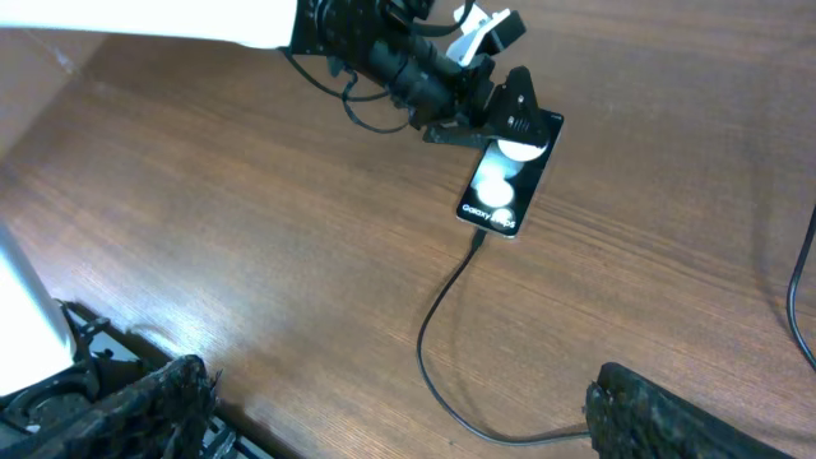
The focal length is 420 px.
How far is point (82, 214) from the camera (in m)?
0.618
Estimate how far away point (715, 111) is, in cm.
44.5
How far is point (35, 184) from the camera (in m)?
0.675
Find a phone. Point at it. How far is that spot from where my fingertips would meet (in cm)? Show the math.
Where the fingertips would meet: pixel (403, 380), depth ≈ 9.5 cm
Phone: pixel (497, 198), depth ≈ 46.2 cm
Forward = object depth - fingertip depth = 46.2 - 9.5 = 36.7 cm
Right of the fingertips ≈ 10.4 cm
Down from the fingertips ≈ -6.8 cm
Distance = sqrt(forward^2 + right^2 + down^2) = sqrt(36.7^2 + 10.4^2 + (-6.8)^2) = 38.7 cm
